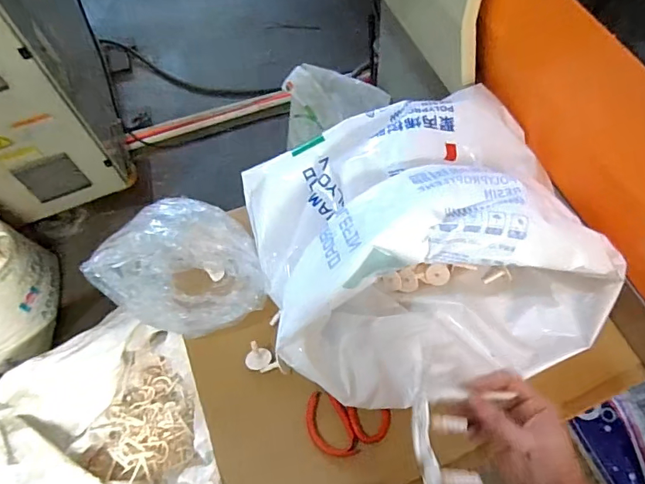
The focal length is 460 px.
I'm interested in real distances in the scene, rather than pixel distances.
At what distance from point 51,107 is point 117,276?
0.805 meters

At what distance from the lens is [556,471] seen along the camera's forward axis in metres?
0.328

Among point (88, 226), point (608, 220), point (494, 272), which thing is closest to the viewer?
point (608, 220)

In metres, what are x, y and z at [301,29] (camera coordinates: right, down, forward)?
(-0.083, -0.930, 2.049)

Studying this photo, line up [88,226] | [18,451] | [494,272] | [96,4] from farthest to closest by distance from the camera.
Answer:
[96,4] → [88,226] → [18,451] → [494,272]

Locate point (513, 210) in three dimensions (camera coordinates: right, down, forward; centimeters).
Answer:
(20.2, -3.3, 46.1)

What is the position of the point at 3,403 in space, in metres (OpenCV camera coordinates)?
(-0.764, 0.394, 1.163)

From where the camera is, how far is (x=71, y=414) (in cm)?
122.2

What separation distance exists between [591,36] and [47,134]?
1.271 meters

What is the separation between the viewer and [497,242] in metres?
0.464

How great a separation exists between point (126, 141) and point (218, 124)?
0.319m

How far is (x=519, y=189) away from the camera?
1.588 ft

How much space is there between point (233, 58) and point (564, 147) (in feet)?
5.819

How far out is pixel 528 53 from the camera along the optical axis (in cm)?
56.7

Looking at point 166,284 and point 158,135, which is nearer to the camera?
point 166,284

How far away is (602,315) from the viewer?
55.6 cm

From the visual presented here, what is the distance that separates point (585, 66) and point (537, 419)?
0.374 m

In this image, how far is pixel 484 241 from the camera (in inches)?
18.37

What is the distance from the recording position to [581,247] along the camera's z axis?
1.576 ft

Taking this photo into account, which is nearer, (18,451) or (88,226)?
(18,451)

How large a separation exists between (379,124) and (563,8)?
0.260m

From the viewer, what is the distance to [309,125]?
1.296 meters

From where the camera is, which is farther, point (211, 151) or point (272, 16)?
point (272, 16)
